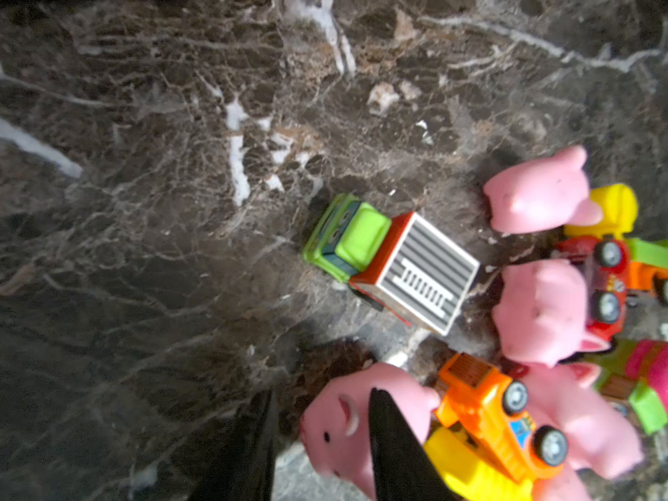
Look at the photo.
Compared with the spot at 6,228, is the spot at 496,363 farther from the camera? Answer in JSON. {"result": true}
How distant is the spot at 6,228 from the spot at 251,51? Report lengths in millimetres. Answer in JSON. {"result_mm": 104}
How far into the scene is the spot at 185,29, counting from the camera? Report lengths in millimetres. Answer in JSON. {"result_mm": 105}
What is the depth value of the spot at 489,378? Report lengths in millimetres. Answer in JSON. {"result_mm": 112}
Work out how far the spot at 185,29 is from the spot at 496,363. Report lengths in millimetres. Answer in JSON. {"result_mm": 195}
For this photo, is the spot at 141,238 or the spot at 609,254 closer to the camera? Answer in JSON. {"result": "spot at 141,238"}
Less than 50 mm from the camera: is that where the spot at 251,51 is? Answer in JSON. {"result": false}
